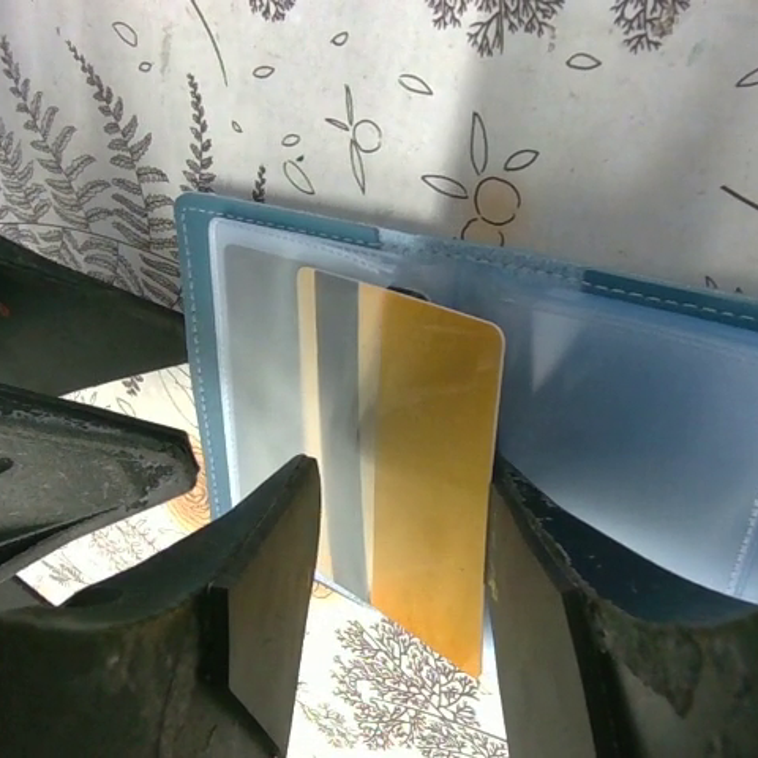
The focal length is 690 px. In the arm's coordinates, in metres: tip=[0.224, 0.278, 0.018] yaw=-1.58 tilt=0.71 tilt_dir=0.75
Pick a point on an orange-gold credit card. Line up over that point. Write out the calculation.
Orange-gold credit card: at (428, 458)
Spot straight below the gripper: (404, 465)
Error right in the image ≈ 0.006 m
Error up in the image ≈ 0.004 m
Image right, in the arm's axes = (cos(yaw), sin(yaw)) = (cos(-1.58), sin(-1.58)) = (-0.009, -1.000)
Image up, in the arm's axes = (-sin(yaw), cos(yaw)) = (1.000, -0.009)
Move = error right × image right + error up × image up = 0.006 × (-0.009, -1.000) + 0.004 × (1.000, -0.009) = (0.004, -0.006) m
Target = tip + move = (0.224, 0.278) + (0.004, -0.006) = (0.228, 0.272) m
Length of the move = √(0.004² + (-0.006)²) = 0.007 m
Lined up already (within 0.02 m)? 0.007 < 0.02, so yes
